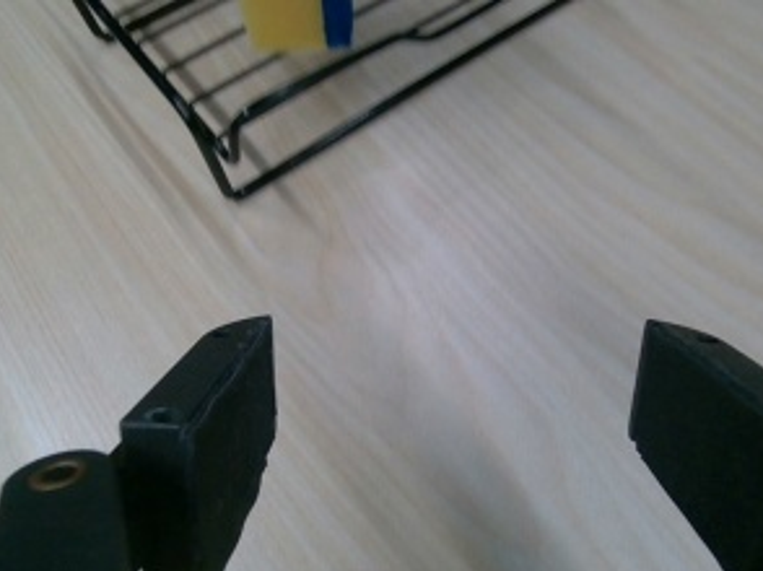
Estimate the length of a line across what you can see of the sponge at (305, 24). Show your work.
Actual size ≈ 3.3 cm
Edges: (247, 24), (351, 24)
Size in pixels = 351 − 247 = 104 px
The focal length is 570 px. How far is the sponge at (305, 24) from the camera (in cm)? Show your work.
Distance from the camera = focal length × actual size ÷ size in pixels = 570 × 3.3 ÷ 104 = 18.1 cm
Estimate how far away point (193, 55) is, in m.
0.237
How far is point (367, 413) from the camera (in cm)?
17.4
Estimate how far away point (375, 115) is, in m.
0.223
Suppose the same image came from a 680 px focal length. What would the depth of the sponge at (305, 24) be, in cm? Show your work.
Distance from the camera = focal length × actual size ÷ size in pixels = 680 × 3.3 ÷ 104 = 21.6 cm
